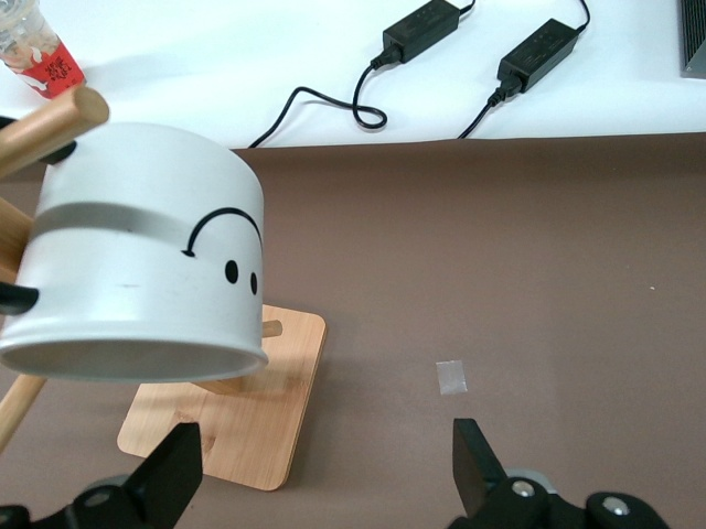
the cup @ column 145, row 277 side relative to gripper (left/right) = Left
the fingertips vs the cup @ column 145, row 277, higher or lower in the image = Lower
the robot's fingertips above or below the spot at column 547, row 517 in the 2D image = Above
